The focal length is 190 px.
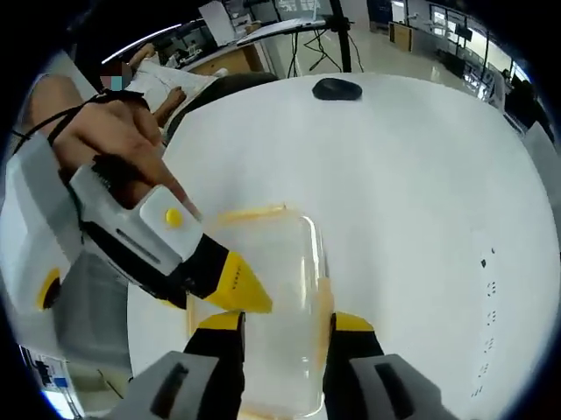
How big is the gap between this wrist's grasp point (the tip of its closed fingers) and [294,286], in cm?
6.4

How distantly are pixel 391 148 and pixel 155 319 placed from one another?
452 millimetres

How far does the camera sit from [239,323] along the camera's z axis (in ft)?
0.288

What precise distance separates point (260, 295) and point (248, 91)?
50.2 centimetres

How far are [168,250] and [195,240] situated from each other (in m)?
0.013

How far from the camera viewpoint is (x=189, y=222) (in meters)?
0.072

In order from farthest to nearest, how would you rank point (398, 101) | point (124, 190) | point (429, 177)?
point (398, 101), point (429, 177), point (124, 190)

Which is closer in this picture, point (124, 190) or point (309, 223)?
point (124, 190)

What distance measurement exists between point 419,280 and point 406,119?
0.276 meters

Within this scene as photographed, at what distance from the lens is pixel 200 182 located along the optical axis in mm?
292

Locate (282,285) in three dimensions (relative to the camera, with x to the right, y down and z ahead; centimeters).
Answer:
(0.1, 6.9, 19.4)

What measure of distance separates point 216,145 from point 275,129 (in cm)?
12.2

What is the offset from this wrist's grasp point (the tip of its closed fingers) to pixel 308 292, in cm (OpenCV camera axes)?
(1.6, 1.9, 5.7)

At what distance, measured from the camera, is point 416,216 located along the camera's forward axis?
181 mm

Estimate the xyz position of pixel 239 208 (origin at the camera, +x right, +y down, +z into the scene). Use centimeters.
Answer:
(-5.8, -1.9, 24.7)

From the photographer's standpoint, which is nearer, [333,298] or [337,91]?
[333,298]

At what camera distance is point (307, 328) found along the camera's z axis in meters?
0.169

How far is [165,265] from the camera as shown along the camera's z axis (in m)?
0.068

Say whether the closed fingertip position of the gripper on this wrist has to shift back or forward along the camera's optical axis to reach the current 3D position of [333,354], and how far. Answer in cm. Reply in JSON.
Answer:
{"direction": "back", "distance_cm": 6.4}

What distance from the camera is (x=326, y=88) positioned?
29.2 centimetres

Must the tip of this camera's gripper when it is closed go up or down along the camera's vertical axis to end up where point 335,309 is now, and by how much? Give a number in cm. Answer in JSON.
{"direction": "down", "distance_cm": 3.4}

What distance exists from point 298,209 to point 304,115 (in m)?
0.196

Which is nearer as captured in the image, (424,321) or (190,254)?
(190,254)

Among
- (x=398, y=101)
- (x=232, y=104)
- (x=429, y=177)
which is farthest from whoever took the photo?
(x=232, y=104)

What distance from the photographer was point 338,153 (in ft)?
0.796

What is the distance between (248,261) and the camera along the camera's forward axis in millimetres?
215

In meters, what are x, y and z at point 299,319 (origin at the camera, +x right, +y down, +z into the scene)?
(0.018, 0.102, 0.175)
